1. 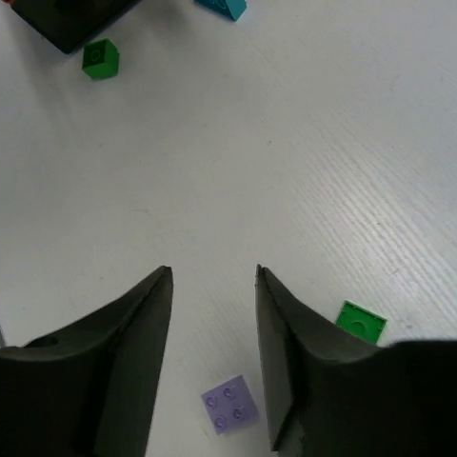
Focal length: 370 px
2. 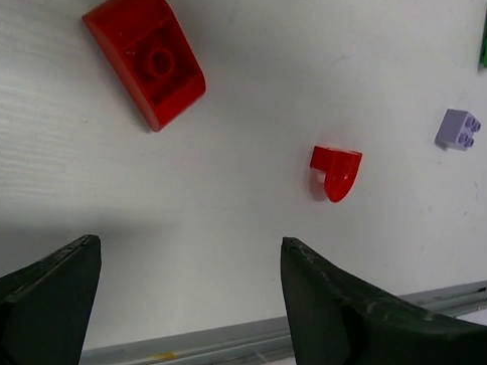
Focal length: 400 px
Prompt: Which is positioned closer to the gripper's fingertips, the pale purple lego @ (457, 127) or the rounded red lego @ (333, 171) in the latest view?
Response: The rounded red lego

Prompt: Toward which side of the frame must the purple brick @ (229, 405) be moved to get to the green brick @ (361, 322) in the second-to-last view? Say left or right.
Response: Right

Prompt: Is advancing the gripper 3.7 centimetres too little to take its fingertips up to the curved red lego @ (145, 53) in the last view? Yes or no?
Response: Yes

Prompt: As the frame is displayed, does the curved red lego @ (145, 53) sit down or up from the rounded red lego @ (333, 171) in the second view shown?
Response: Up

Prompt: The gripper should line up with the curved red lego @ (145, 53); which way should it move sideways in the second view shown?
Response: Left

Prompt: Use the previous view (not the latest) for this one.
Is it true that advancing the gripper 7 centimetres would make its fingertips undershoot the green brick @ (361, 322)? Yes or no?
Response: No

